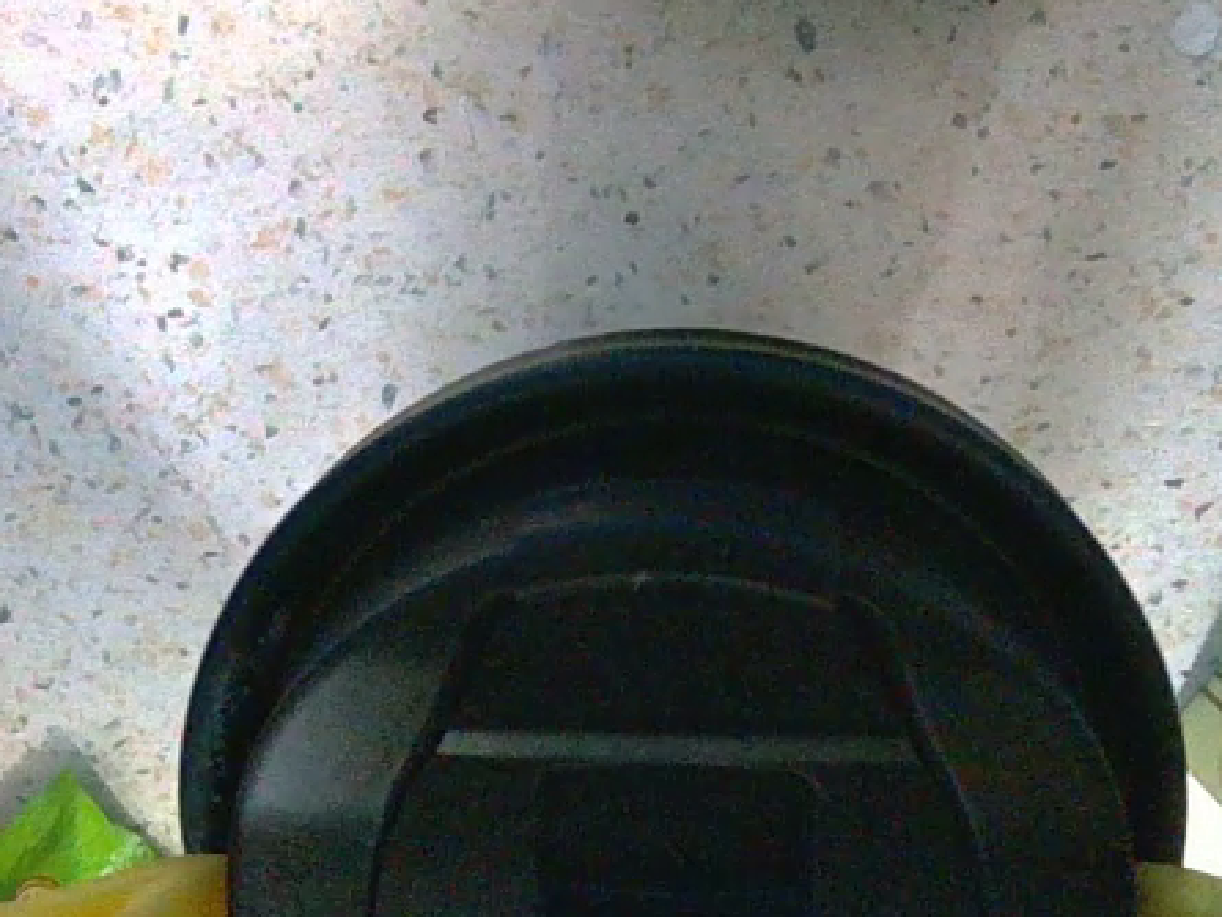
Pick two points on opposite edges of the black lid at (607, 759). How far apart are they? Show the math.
True size ≈ 8.8 cm
Edge pixels: (185, 759), (1179, 759)
Apparent size = 1179 - 185 = 994 px
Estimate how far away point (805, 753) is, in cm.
8.0
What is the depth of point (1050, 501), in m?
0.091
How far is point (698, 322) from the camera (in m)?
0.189
